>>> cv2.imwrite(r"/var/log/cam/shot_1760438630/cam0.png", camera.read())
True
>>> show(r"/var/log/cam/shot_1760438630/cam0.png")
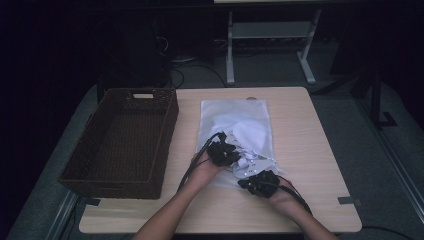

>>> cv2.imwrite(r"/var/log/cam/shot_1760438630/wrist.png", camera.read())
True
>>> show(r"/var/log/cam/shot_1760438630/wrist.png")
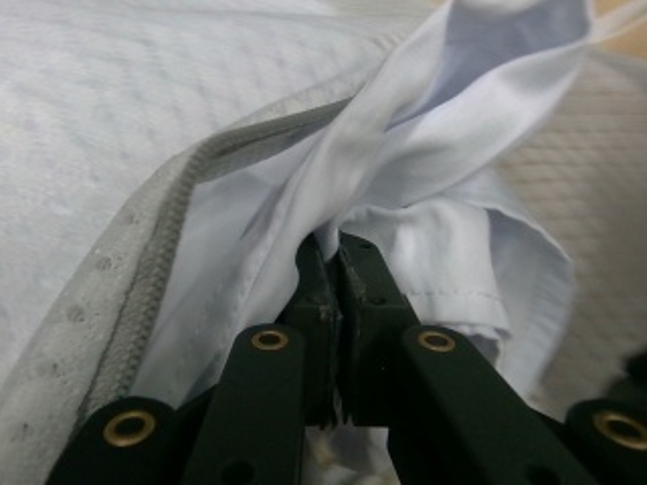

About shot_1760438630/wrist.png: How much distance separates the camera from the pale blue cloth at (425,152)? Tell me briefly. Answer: Estimated at 11.7 cm.
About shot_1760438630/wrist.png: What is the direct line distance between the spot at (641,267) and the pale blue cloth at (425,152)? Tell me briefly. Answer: Looks like 9.0 cm.
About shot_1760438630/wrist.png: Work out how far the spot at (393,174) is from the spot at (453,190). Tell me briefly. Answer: Around 1.8 cm.
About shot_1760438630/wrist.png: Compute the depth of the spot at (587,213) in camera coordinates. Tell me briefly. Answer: Estimated at 15.8 cm.
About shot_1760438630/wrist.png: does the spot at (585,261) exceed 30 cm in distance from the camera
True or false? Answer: False
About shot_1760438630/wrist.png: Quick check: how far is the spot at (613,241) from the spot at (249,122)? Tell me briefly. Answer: Approximately 13.2 cm.
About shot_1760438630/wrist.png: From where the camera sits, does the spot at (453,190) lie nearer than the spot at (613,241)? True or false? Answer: True
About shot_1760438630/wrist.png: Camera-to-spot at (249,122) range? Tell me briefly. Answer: 16.3 cm.
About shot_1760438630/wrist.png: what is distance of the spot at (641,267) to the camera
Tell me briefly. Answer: 15.1 cm or so.
